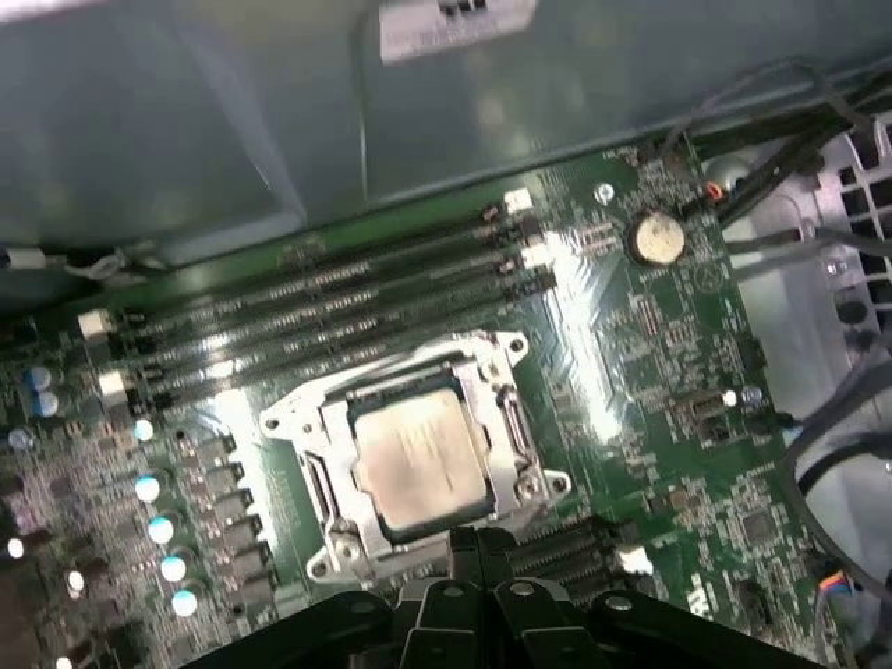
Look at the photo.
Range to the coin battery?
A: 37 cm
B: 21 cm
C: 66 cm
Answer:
B: 21 cm
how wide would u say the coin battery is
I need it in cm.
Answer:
2 cm.
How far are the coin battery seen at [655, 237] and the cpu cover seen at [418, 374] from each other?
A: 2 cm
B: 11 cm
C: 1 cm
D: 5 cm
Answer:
B: 11 cm
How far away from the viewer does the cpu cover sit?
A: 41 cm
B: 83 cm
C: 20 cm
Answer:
C: 20 cm
